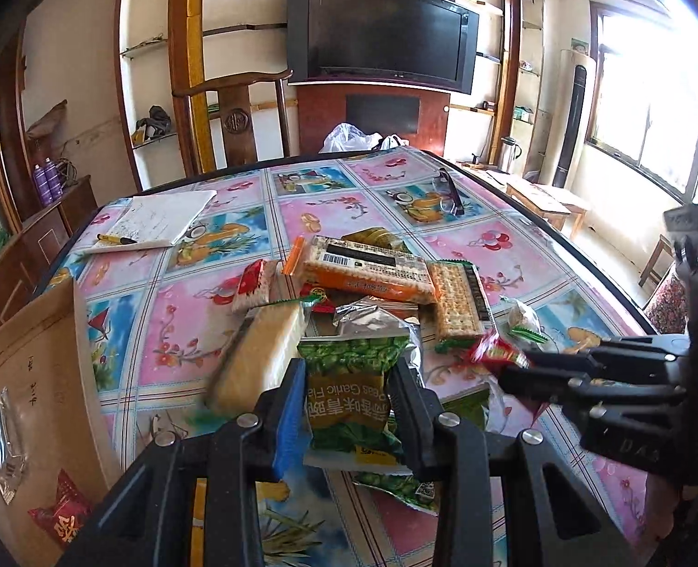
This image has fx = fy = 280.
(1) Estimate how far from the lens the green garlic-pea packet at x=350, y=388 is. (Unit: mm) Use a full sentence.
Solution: The green garlic-pea packet at x=350, y=388 appears at a camera distance of 113 mm.
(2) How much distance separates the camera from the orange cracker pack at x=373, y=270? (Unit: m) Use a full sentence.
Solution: The orange cracker pack at x=373, y=270 is at a depth of 0.221 m.
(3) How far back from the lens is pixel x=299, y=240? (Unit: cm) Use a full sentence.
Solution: Measured from the camera, pixel x=299, y=240 is 25.6 cm away.
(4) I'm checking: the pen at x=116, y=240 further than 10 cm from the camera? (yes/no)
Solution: yes
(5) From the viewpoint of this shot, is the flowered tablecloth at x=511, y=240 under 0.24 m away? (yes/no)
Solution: no
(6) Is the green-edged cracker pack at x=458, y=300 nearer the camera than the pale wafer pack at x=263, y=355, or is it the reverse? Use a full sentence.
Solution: In the comparison between the green-edged cracker pack at x=458, y=300 and the pale wafer pack at x=263, y=355, the closer to the camera is the pale wafer pack.
